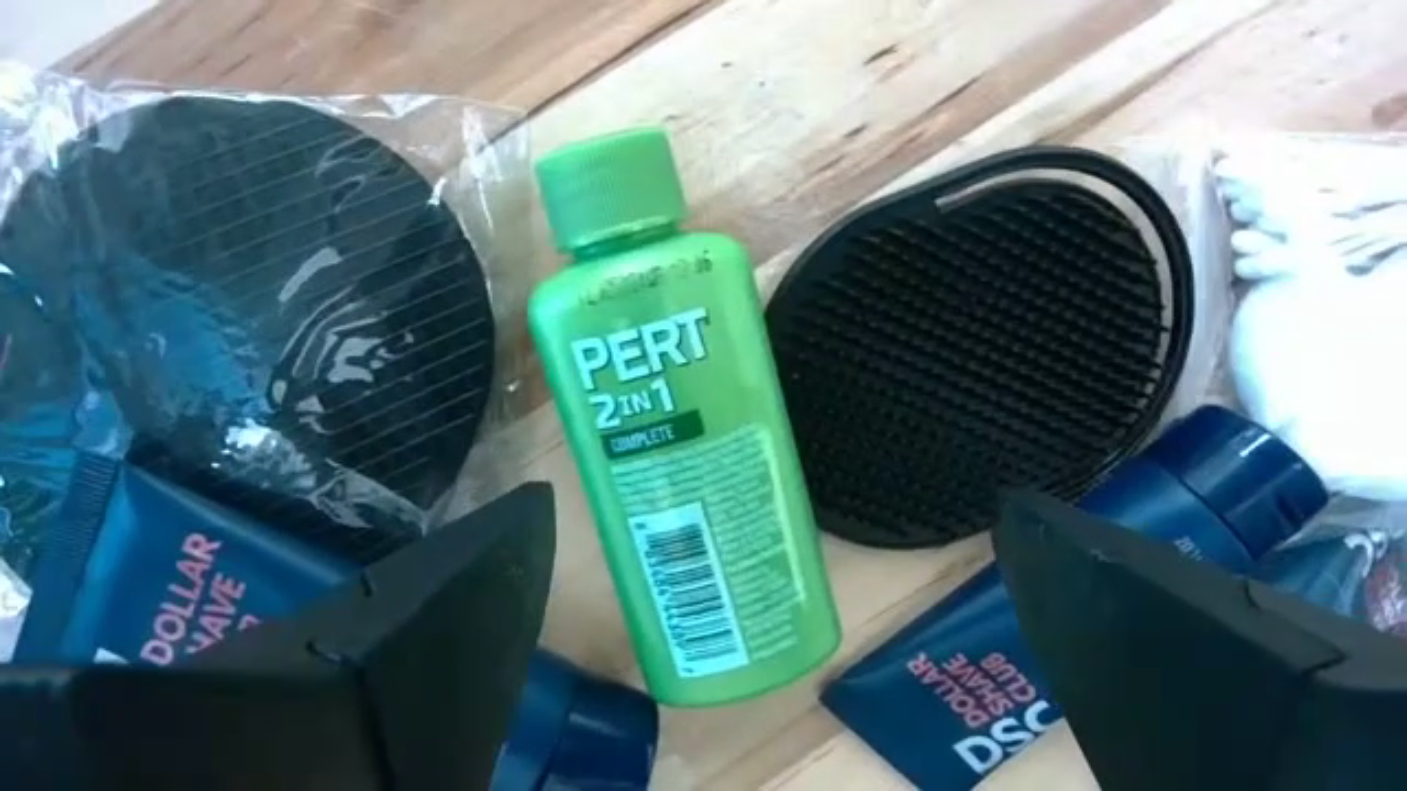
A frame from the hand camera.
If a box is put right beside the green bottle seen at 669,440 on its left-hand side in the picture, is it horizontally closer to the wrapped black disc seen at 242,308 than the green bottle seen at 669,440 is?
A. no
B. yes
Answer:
B.
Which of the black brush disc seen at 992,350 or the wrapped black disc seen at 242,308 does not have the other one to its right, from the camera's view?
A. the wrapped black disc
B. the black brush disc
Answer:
B.
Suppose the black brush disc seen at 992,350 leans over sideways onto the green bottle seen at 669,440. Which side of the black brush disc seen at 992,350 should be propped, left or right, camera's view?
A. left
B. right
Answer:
A.
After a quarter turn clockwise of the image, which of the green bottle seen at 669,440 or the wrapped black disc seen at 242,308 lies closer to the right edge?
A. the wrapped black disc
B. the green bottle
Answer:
A.
